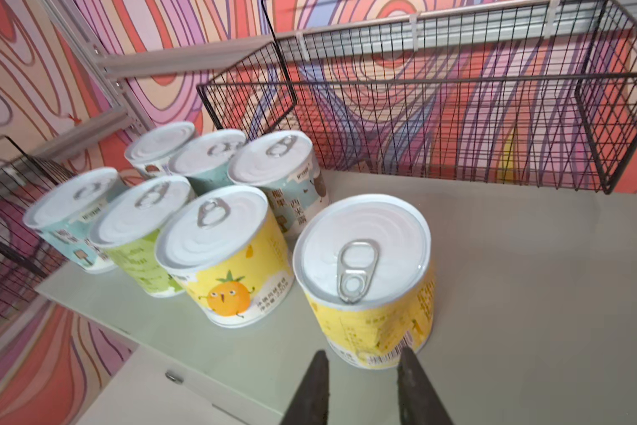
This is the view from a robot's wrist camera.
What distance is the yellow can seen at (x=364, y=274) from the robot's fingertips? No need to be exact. 4cm.
